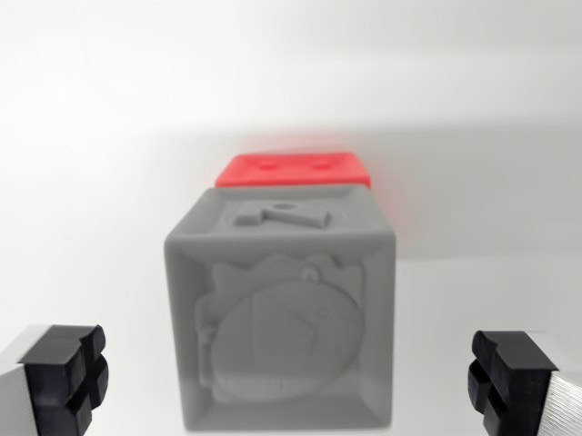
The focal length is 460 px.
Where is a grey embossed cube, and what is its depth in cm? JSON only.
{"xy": [282, 270], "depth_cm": 11.1}
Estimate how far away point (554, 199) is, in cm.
21.1
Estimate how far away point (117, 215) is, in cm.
21.5
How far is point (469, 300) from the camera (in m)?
0.226
